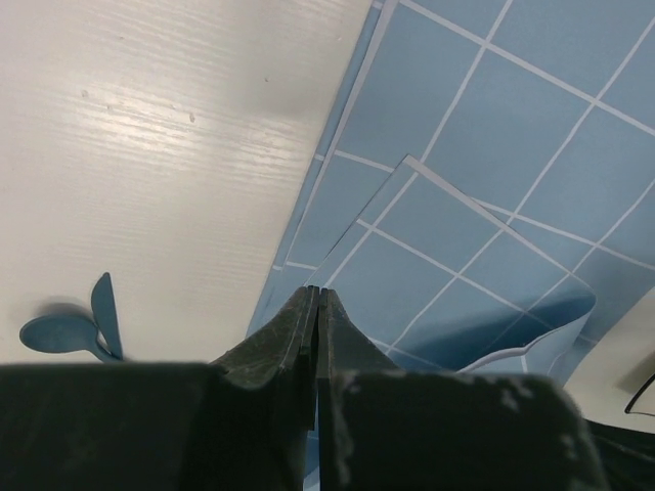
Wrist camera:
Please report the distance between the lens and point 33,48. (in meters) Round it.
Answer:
0.19 m.
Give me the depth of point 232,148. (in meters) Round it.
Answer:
0.22 m.
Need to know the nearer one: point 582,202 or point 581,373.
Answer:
Point 582,202.
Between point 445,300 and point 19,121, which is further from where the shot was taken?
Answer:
Point 445,300.
